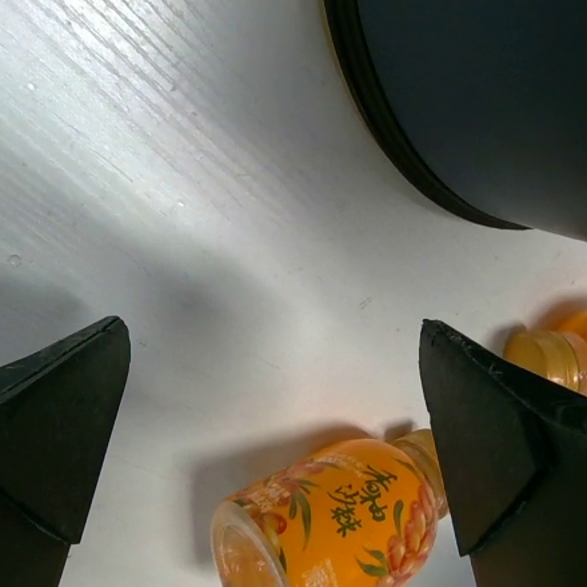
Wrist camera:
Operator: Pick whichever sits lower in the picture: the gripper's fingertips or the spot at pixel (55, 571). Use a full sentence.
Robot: The spot at pixel (55, 571) is lower in the picture.
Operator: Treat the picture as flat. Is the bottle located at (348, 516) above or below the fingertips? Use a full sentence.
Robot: In the picture, the bottle located at (348, 516) is below the fingertips.
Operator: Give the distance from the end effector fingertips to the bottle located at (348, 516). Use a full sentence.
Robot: From the fingertips, the distance to the bottle located at (348, 516) comes to 0.086 metres.
